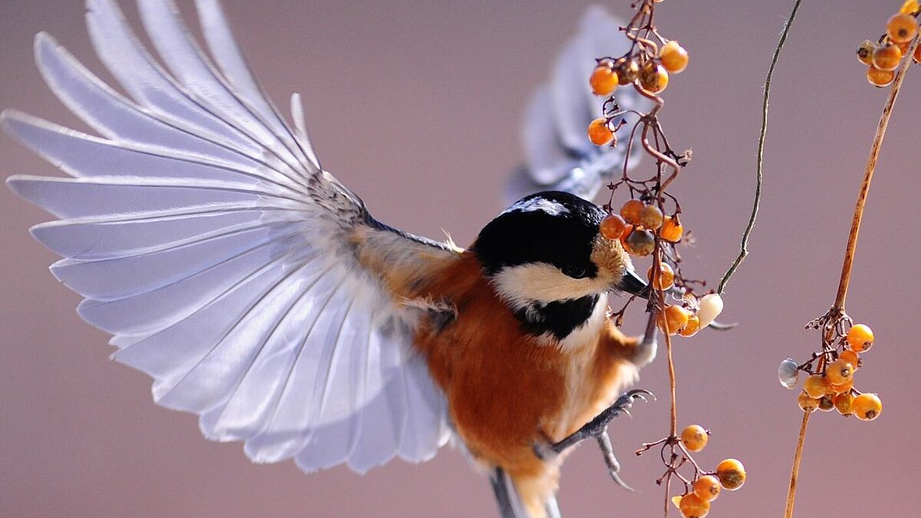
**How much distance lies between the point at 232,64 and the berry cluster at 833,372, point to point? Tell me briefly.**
Just about 0.140 m.

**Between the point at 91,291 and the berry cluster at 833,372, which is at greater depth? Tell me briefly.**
The point at 91,291 is more distant.

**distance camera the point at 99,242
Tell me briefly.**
Around 0.308 m.

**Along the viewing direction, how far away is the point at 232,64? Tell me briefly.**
It's roughly 0.298 m from the lens.

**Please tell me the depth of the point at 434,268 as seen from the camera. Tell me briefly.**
Estimated at 0.340 m.

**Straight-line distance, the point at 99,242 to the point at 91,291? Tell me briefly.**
Around 0.011 m.

